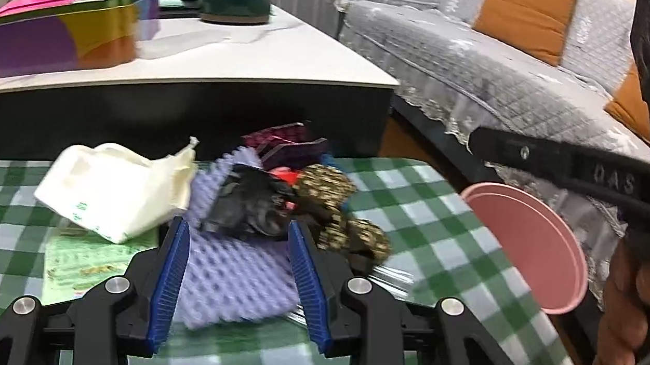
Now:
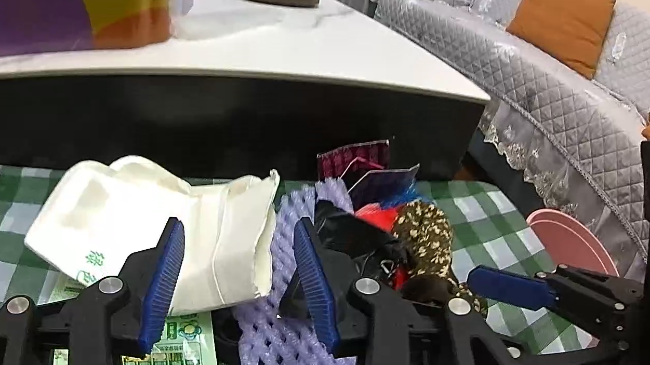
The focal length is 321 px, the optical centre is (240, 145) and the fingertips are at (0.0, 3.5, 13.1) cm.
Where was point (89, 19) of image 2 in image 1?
[75, 46]
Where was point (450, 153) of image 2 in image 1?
[373, 133]
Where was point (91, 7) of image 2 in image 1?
[76, 37]
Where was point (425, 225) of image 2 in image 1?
[319, 177]
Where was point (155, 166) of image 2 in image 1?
[124, 149]
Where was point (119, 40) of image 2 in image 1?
[98, 61]
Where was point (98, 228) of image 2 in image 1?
[85, 187]
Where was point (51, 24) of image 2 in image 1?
[47, 51]
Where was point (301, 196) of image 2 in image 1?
[224, 162]
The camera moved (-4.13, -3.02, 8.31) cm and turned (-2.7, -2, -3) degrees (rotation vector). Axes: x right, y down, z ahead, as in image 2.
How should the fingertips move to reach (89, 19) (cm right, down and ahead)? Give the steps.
Same point in image 1: (75, 46)
Lens distortion: too large to triangulate
Depth ≈ 21.7 cm
Right of the camera ≈ -11.8 cm
Down from the camera ≈ -9.8 cm
From the fingertips = (right, down, depth) − fingertips = (-11.8, -9.8, 21.7) − (0.0, 3.5, 13.1) = (-11.8, -13.3, 8.6) cm
Between the fingers? no
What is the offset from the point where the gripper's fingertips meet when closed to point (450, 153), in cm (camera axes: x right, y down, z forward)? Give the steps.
Same point in image 1: (373, 133)
Lens distortion: too large to triangulate
Depth ≈ 26.1 cm
Right of the camera ≈ 20.3 cm
Down from the camera ≈ 0.8 cm
From the fingertips = (right, down, depth) − fingertips = (20.3, 0.8, 26.1) − (0.0, 3.5, 13.1) = (20.3, -2.7, 13.0) cm
Between the fingers? no
